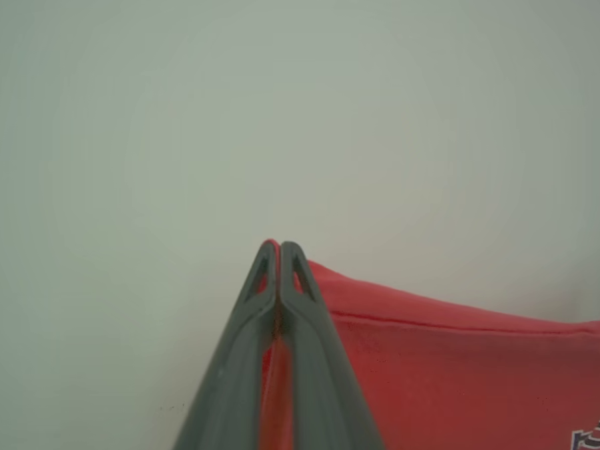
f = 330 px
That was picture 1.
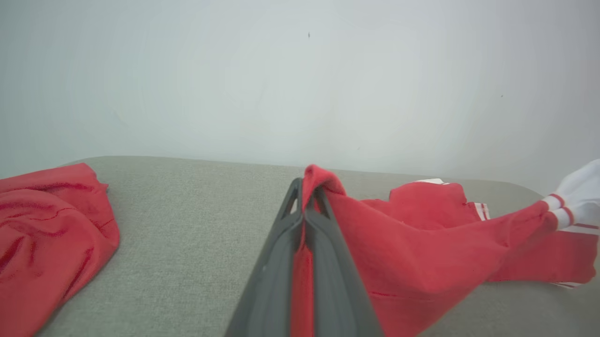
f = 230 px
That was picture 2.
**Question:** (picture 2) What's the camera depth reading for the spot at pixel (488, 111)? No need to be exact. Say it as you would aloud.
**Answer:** sixty-four centimetres

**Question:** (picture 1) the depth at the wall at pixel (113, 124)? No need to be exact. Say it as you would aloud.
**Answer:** twenty-six centimetres

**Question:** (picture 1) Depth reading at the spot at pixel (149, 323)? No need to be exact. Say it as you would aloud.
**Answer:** twenty-seven centimetres

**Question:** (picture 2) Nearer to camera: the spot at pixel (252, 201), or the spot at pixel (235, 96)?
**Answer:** the spot at pixel (252, 201)

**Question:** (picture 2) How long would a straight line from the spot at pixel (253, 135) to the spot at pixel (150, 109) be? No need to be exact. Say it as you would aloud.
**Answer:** twenty-four centimetres

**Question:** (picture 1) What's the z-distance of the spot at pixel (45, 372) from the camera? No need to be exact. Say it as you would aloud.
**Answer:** twenty-five centimetres

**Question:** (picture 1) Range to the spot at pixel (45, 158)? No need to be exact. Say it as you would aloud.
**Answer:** twenty-five centimetres

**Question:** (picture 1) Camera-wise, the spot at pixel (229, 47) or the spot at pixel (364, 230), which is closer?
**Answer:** the spot at pixel (229, 47)

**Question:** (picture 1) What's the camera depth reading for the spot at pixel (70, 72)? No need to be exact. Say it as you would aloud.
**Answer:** twenty-five centimetres

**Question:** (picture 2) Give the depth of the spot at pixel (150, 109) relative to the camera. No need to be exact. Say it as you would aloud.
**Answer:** fifty-one centimetres

